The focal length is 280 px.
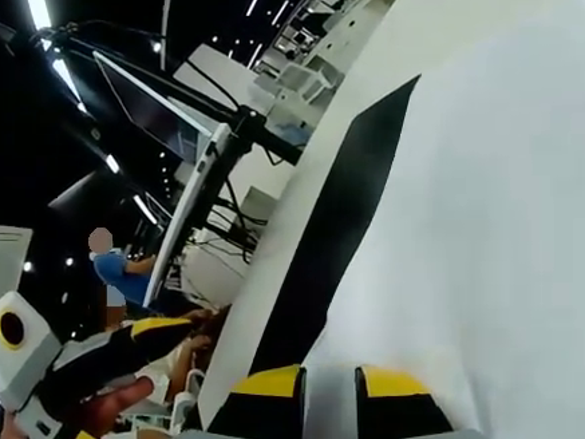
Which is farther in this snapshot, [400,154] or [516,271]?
[400,154]

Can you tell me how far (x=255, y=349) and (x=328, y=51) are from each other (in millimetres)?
2783

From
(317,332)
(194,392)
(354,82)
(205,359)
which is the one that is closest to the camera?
(317,332)

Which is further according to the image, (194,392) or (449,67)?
(194,392)

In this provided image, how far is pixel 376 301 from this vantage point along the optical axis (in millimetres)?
134

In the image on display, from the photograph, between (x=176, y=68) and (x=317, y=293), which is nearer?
(x=317, y=293)

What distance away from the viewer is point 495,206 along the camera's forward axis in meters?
0.094

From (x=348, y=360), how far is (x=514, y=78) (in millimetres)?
184

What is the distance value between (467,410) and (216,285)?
5.639ft

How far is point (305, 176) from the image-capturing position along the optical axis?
0.382 metres

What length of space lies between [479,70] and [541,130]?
9.2cm

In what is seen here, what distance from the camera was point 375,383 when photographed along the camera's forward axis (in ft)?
0.294

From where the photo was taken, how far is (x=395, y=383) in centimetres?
8.8

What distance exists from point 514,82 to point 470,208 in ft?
0.285

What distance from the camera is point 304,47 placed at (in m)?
4.202

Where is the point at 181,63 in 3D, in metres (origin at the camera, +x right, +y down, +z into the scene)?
(-1.976, -2.715, 4.109)

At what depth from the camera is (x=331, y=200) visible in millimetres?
261

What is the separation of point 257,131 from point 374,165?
0.336 m

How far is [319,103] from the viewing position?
312.5cm

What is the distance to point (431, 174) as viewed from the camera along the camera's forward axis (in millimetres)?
146

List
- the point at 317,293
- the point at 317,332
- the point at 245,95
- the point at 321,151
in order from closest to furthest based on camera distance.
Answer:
the point at 317,332
the point at 317,293
the point at 321,151
the point at 245,95

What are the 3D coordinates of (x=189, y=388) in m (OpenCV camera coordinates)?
(-0.455, 0.688, 0.976)

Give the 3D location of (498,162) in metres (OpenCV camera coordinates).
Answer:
(0.092, -0.029, 0.102)
